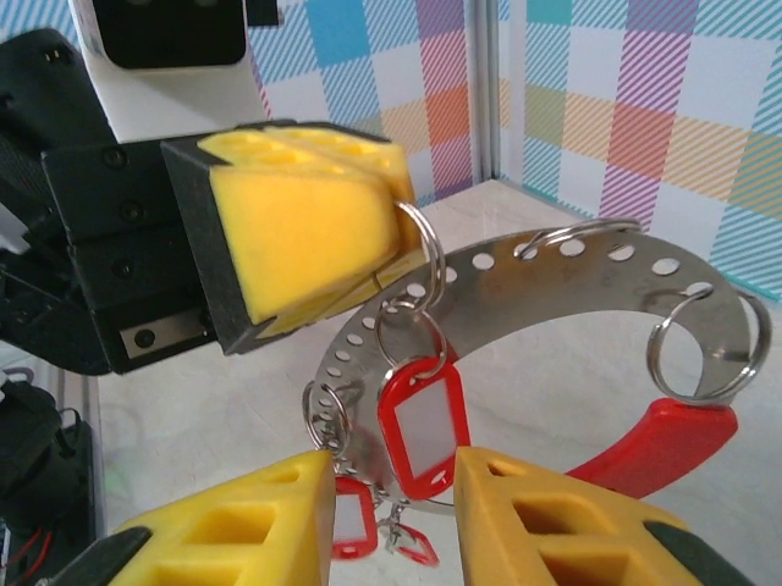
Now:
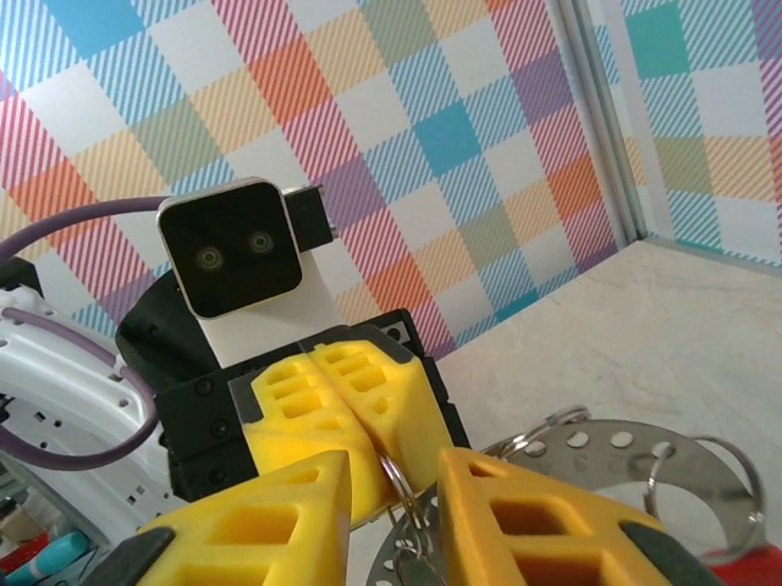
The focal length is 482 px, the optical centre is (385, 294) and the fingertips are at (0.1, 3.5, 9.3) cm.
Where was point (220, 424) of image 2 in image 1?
[132, 206]
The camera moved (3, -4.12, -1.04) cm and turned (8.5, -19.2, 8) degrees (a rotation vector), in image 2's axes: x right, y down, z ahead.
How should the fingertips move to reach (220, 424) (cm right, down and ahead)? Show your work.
In image 1: (132, 206)
Lens distortion: small
Without the rotation = (132, 206) rotated by (-8.5, 19.2, -8) degrees = (311, 305)
Parallax in y = 305 - 424 = -119 px
Pixels from centre = 305 - 294 = 11 px
Depth = (focal length * move down - pixels from centre * move ahead) / parallax = (482 * (-4.12) - 11 * (-1.04)) / (-119) = (-1985.84 - (-11.44)) / (-119) = -1974.4 / (-119) = 16.6 cm
Right of the camera = (x - centre x) * depth / focal length = (220 - 385) * 16.6 / 482 = -5.7 cm
Down from the camera = (y - centre y) * depth / focal length = (424 - 294) * 16.6 / 482 = 4.5 cm
Offset = (right, down, depth) - fingertips = (-5.7, 4.5, 16.6) - (0.1, 3.5, 9.3) = (-5.8, 1.0, 7.3) cm
Would closing now pinch that exact spot? no
